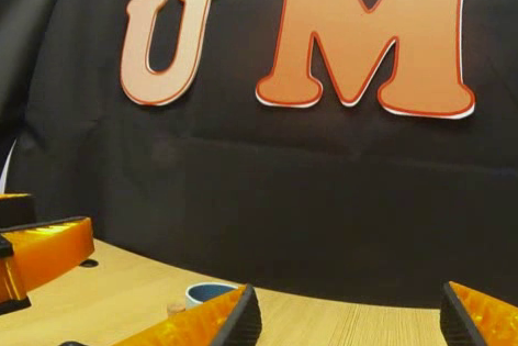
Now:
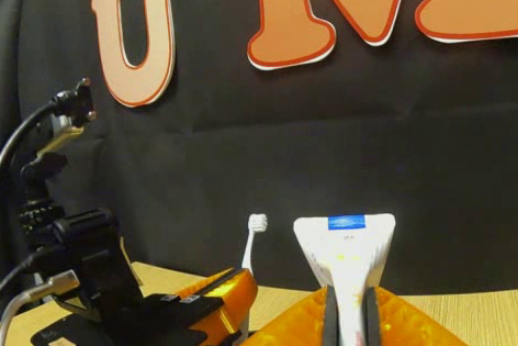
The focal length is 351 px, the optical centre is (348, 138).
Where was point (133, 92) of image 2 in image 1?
[145, 93]
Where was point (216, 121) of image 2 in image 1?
[213, 133]
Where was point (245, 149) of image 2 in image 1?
[229, 160]
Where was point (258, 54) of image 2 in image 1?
[263, 92]
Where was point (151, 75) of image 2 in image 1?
[168, 84]
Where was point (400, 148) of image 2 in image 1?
[344, 179]
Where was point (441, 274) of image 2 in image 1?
[356, 281]
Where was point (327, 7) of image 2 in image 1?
[321, 71]
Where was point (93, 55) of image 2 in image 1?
[114, 50]
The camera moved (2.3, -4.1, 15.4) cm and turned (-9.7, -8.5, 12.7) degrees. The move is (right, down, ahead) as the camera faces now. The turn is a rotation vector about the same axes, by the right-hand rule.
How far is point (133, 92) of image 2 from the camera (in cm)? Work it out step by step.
In image 1: (145, 93)
Lens distortion: too large to triangulate
Depth by eye ≈ 51.3 cm
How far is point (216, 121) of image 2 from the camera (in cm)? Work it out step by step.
In image 1: (213, 133)
Lens distortion: too large to triangulate
Depth by eye ≈ 45.8 cm
